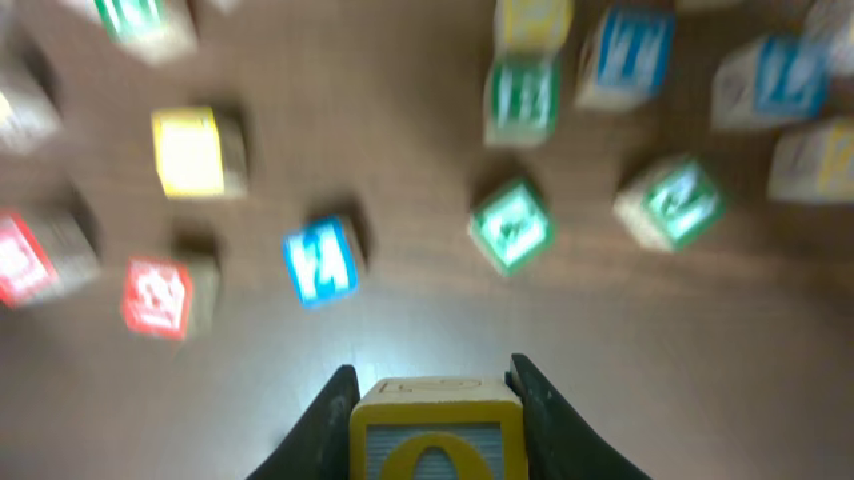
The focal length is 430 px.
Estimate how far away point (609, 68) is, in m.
0.197
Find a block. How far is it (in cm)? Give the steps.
Location: (437, 428)
Endpoints: (350, 428), (523, 428)
Size in the image = 523 − 350 = 173 px
Physical size ≈ 3.0 cm
Distance = focal length × physical size / size in the image = 430 × 3.0 / 173 = 7.5 cm
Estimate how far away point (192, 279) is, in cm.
21.1
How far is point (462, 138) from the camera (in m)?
0.231
